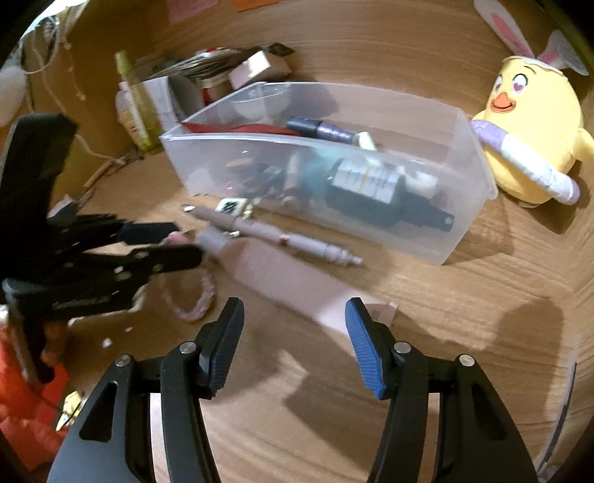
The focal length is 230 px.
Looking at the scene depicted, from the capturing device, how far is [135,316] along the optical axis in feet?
0.483

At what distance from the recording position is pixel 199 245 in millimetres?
165

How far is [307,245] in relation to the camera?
0.152m

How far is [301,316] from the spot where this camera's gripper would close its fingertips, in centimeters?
1.1

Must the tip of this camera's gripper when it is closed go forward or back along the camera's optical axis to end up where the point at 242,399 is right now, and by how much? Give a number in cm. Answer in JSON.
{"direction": "back", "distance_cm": 2.2}

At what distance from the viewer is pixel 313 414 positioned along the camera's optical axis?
99 millimetres

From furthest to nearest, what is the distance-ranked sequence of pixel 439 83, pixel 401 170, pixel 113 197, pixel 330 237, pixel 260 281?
pixel 113 197, pixel 439 83, pixel 330 237, pixel 260 281, pixel 401 170

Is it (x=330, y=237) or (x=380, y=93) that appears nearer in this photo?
(x=330, y=237)

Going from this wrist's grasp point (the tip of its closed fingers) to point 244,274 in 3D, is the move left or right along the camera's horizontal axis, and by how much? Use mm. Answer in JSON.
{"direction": "left", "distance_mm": 34}

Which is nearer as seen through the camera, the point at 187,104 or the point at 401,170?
the point at 401,170

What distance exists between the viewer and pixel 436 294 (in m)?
0.130

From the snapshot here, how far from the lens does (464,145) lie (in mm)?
137

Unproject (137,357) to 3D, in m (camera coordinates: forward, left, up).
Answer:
(0.125, 0.113, -0.081)

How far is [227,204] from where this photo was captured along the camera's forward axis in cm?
18.7

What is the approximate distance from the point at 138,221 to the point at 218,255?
14.5cm

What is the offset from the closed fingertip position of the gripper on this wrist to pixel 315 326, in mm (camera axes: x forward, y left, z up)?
(2, -13, -11)

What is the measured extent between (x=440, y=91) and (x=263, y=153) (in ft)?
0.967

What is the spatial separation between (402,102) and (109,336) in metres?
0.360

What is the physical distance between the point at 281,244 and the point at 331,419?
0.115 metres

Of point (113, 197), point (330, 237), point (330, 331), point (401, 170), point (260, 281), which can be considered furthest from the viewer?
point (113, 197)

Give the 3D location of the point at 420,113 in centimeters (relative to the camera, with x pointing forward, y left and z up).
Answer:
(18.7, -13.8, 14.3)

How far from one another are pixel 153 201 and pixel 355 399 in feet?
0.938

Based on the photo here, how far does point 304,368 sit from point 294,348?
0.52 inches

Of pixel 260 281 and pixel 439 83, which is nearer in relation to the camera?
pixel 260 281

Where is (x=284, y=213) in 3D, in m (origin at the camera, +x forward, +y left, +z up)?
(0.190, 0.007, 0.028)

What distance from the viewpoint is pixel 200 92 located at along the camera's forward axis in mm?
283

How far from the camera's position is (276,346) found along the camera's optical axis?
126mm
